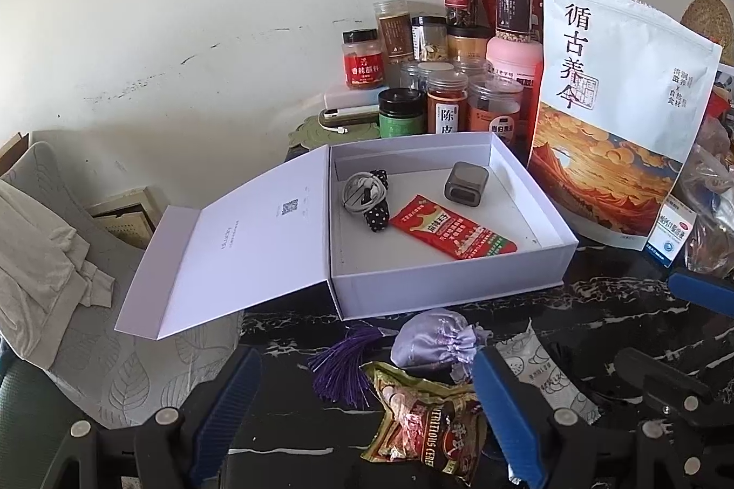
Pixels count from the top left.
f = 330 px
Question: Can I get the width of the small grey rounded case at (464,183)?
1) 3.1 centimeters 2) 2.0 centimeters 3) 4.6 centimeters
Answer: 3

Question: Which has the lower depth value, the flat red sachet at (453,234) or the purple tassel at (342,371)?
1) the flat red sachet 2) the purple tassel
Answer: 2

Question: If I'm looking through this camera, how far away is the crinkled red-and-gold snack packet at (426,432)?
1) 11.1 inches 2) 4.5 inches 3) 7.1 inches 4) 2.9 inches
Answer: 3

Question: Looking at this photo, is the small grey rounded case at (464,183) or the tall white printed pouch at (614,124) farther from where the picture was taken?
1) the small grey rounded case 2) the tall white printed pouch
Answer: 1

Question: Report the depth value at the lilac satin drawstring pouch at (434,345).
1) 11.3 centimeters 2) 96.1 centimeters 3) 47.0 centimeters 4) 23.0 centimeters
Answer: 4

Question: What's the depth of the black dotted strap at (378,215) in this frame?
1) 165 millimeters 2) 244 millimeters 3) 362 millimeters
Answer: 3

